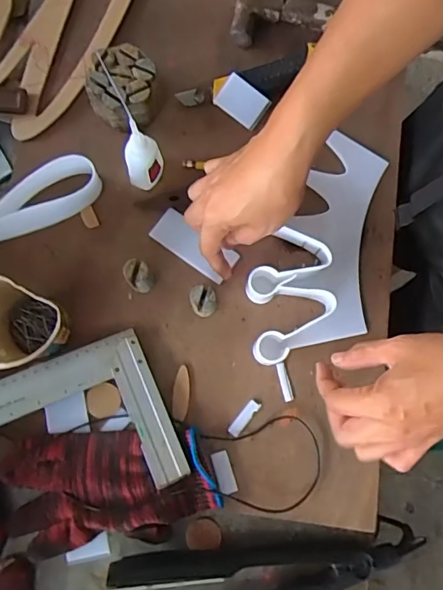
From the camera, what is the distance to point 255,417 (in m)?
0.497

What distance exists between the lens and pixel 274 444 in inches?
19.37

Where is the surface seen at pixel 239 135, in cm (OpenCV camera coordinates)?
(2.0, -17.6, 54.1)

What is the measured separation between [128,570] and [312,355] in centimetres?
26.1

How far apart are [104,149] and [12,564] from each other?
42.0cm

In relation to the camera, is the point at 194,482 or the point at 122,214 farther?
the point at 122,214

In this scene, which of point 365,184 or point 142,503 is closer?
point 142,503

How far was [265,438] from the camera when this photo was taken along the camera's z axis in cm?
49.3

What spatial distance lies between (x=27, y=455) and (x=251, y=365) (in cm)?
22.9

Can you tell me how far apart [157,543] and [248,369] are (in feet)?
0.616

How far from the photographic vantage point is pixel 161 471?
0.469 metres

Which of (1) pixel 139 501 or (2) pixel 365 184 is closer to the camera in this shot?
(1) pixel 139 501

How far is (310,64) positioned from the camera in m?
0.352

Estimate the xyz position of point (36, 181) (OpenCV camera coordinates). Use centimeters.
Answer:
(-18.6, -11.5, 49.7)

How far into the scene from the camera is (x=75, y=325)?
1.650ft

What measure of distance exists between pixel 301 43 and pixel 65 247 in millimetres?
359

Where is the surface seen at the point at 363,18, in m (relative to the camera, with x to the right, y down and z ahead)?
(0.096, -0.187, 0.327)

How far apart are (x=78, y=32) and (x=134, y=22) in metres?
0.065

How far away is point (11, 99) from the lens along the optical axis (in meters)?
0.532

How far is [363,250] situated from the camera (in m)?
0.532

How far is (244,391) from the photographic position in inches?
19.75
